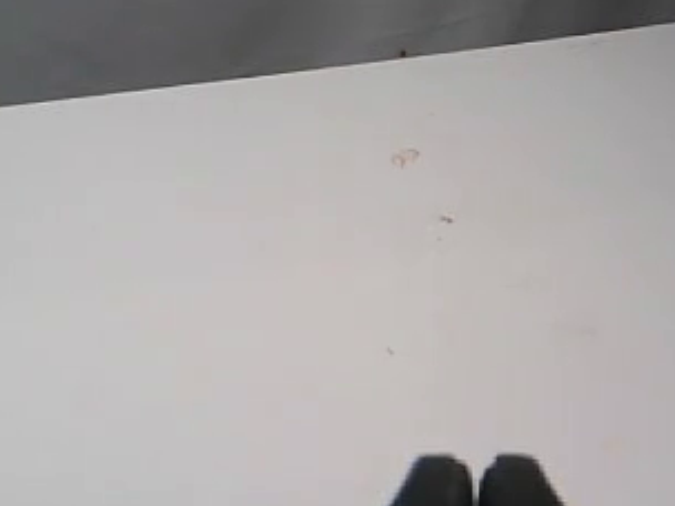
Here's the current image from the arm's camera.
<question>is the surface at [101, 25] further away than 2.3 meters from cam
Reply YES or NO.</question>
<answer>NO.</answer>
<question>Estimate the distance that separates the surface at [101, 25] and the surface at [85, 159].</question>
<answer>Close to 0.360 meters.</answer>
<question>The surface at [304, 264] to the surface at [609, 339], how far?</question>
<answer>That's roughly 0.146 meters.</answer>
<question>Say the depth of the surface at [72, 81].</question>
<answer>About 0.964 meters from the camera.</answer>
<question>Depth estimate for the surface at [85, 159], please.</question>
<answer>I'd say 0.615 meters.</answer>
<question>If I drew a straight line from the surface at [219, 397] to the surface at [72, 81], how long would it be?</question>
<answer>They're about 0.600 meters apart.</answer>
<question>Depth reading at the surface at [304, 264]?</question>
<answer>It's 0.498 meters away.</answer>
